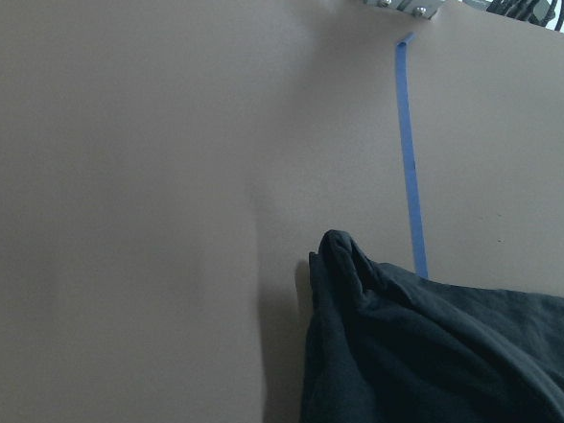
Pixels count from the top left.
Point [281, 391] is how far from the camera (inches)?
10.1in.
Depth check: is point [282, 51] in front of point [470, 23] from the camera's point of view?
Yes
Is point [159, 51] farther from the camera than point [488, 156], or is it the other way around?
It would be point [488, 156].
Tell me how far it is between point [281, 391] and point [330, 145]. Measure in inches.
Somewhere around 6.5in.
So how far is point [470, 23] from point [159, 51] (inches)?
I get 10.8in.
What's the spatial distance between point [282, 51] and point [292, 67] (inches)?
Somewhere around 0.5in.
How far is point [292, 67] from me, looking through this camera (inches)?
Approximately 12.6in.
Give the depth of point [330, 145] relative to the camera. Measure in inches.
It's about 12.3in away.
